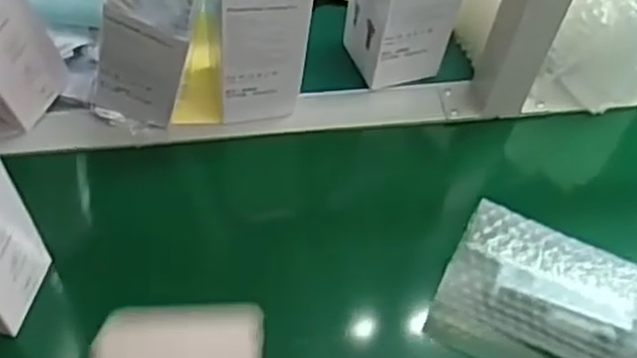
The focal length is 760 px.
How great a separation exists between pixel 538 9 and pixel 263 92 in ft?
0.78

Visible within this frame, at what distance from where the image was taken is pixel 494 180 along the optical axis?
84.2 centimetres

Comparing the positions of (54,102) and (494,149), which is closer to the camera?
(54,102)

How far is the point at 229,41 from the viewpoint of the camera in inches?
23.54

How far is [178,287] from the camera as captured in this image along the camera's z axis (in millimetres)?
834

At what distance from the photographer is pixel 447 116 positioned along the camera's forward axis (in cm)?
72.6

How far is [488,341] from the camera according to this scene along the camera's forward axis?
619 millimetres

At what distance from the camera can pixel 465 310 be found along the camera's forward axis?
1.947ft

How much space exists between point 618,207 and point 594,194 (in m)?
0.04

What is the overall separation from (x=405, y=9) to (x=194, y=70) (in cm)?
20.7

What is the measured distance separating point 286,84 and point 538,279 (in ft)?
0.88

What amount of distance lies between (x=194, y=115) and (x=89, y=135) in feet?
0.33

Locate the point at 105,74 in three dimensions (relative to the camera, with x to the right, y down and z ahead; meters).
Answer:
(-0.182, -0.089, 0.628)

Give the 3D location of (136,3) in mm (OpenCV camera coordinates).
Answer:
(-139, -134, 562)

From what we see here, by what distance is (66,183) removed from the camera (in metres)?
0.80

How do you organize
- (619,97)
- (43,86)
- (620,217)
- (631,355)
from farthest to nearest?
(620,217), (619,97), (43,86), (631,355)

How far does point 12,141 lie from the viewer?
2.154 feet

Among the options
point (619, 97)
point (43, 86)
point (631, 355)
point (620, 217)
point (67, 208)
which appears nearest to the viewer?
point (631, 355)

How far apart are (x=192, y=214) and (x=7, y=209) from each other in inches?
11.66

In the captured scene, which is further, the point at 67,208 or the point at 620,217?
the point at 620,217

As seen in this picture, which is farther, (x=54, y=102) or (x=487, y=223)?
(x=54, y=102)

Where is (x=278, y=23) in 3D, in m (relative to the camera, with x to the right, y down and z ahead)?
(-0.032, -0.124, 0.595)

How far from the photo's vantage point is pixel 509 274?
0.58 metres
